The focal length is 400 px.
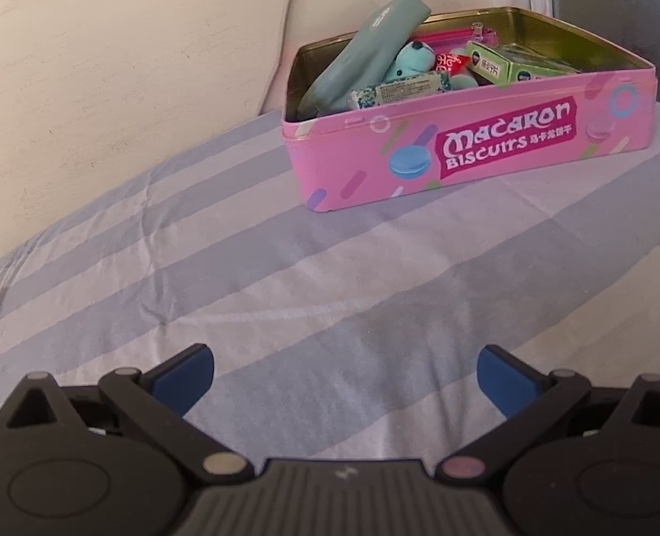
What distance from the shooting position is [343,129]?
0.24 m

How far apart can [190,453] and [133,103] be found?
0.48m

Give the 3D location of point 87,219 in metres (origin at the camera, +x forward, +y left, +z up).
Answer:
(0.410, 0.289, 0.055)

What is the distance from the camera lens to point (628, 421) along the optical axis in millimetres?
61

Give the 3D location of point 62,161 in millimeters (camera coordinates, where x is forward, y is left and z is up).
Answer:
(416, 344, 132)

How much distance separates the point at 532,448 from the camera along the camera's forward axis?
0.210 feet

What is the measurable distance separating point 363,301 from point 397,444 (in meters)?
0.08

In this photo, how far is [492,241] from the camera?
224mm

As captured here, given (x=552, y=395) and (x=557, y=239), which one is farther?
(x=557, y=239)

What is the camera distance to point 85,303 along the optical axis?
0.29 meters

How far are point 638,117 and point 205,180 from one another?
39.4 cm

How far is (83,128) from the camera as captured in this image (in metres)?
0.41

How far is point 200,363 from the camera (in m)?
0.12

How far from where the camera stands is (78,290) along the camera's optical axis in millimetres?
304

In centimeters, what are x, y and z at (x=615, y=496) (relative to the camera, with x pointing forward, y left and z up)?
(4.3, -4.4, -3.7)

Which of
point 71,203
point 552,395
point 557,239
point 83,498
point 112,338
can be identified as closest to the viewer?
point 83,498

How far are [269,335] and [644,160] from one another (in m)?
0.31

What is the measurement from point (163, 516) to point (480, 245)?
0.22 metres

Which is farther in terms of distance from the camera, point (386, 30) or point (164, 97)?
point (164, 97)

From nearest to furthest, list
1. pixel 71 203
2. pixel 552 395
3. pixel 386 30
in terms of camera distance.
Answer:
pixel 552 395 → pixel 386 30 → pixel 71 203

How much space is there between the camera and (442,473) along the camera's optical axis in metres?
0.06

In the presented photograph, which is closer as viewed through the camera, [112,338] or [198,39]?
[112,338]

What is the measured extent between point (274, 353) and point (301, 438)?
2.05 inches
